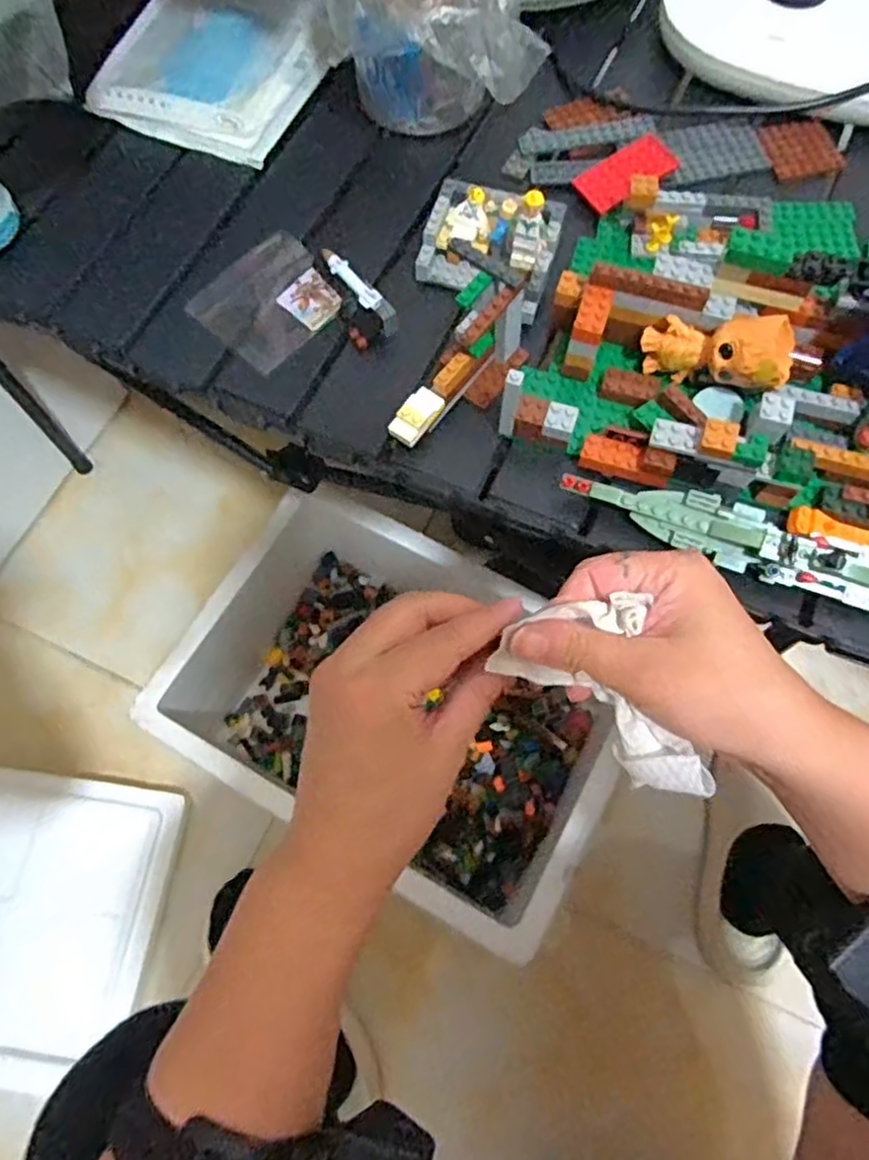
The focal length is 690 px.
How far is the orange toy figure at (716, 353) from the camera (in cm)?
37.7
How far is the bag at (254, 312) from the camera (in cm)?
43.8
